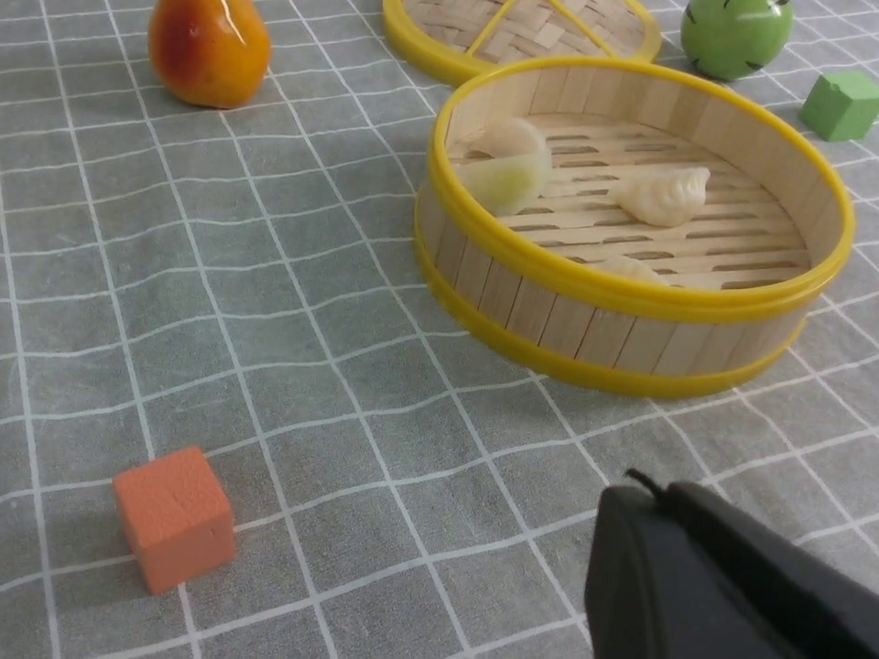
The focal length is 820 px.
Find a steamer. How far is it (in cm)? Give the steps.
Pixel: (564, 320)
Edges: (426, 178), (834, 278)
Apparent size = √((834 − 426)² + (278 − 178)²) = 420 px
True size ≈ 20.1 cm
Distance = focal length × true size ÷ apparent size = 820 × 20.1 ÷ 420 = 39.2 cm
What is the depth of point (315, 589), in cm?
32.9
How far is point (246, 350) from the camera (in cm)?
41.6
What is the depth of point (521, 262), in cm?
38.4
